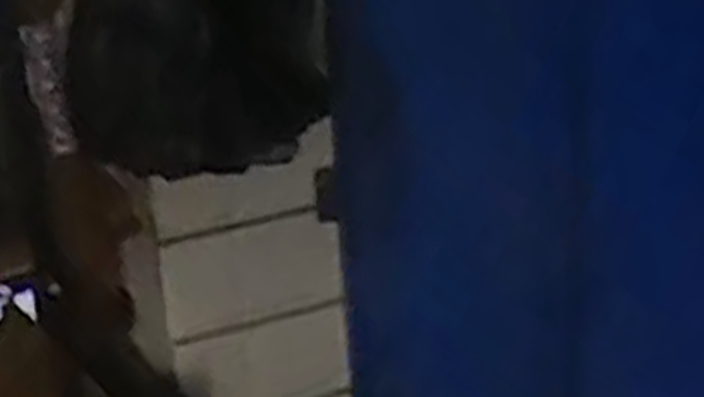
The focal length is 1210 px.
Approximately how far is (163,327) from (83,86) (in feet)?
0.880

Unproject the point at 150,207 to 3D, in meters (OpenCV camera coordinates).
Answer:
(-0.185, 0.008, 1.109)

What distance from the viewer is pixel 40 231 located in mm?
1017

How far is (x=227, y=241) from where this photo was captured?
115.9cm

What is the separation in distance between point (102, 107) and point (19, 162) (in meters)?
0.083

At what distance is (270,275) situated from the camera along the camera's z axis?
3.930 feet

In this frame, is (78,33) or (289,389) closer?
(78,33)

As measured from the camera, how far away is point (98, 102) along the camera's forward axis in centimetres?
102.1

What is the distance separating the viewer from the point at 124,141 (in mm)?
1037

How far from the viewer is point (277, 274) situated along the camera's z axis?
1204 millimetres

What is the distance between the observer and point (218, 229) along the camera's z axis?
1151 mm

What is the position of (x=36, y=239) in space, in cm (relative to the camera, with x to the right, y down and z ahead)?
(-26.5, 3.5, 102.0)

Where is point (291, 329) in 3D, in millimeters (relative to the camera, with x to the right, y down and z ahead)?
(-62, 133, 1237)

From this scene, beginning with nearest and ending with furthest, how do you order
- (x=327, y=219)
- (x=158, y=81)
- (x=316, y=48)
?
(x=158, y=81), (x=316, y=48), (x=327, y=219)

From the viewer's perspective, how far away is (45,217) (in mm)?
1003

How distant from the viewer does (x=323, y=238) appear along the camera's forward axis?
1217 mm

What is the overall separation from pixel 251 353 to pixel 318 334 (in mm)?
78

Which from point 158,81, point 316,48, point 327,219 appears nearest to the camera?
point 158,81

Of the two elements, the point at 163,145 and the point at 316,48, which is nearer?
the point at 163,145

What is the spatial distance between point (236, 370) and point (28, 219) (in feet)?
0.973

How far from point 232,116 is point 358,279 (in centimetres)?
31.3

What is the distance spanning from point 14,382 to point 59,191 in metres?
0.329

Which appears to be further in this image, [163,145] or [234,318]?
[234,318]
